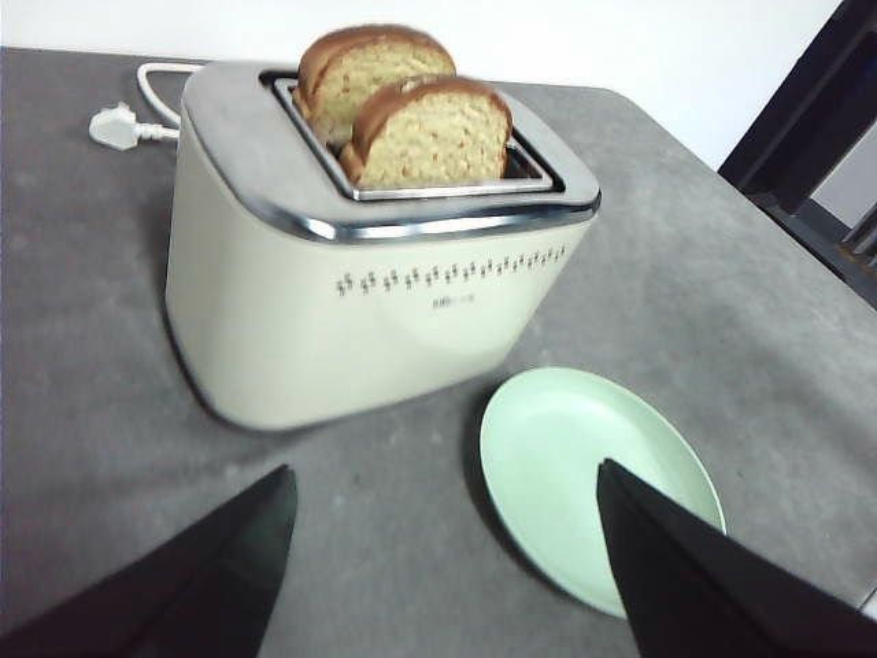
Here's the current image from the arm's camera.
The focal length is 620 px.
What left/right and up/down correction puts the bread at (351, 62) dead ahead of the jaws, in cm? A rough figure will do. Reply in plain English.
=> 5 centimetres to the left and 9 centimetres up to line up with the bread at (351, 62).
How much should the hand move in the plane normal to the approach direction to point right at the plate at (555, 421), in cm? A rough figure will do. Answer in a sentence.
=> Aligning the claw with the plate at (555, 421) in the gripper frame takes 9 centimetres to the right and 18 centimetres down.
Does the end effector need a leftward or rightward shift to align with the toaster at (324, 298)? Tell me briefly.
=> From what I can see, left.
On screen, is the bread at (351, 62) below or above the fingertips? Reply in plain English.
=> The bread at (351, 62) appears above the fingertips in the image.
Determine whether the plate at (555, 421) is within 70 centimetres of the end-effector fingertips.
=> yes
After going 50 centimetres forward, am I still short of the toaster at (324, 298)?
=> no
